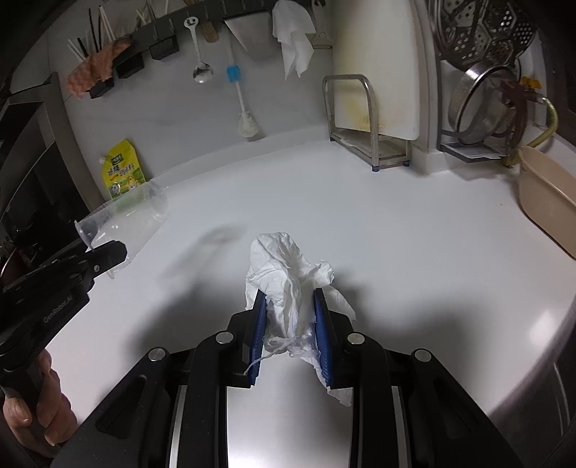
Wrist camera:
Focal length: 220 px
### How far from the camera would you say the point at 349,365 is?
6.6 centimetres

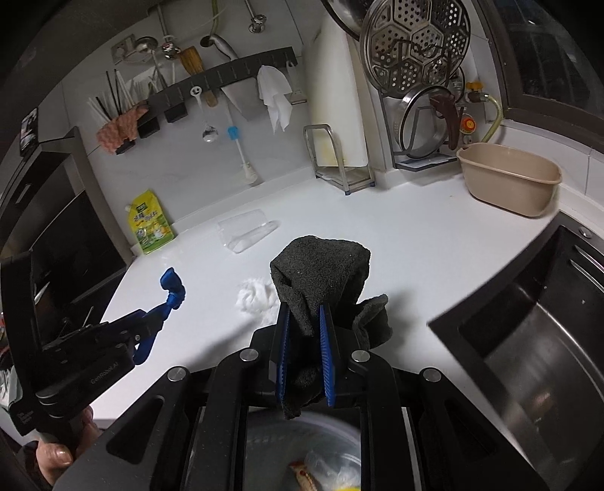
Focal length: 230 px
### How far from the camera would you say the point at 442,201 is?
38.3 centimetres

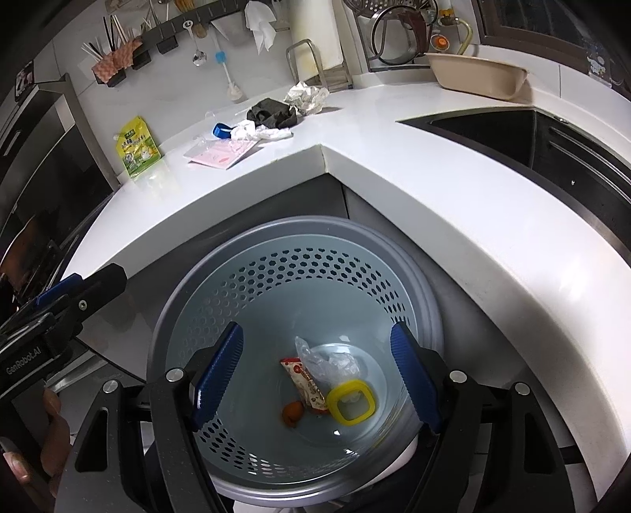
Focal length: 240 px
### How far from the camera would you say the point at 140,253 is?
22.0 centimetres

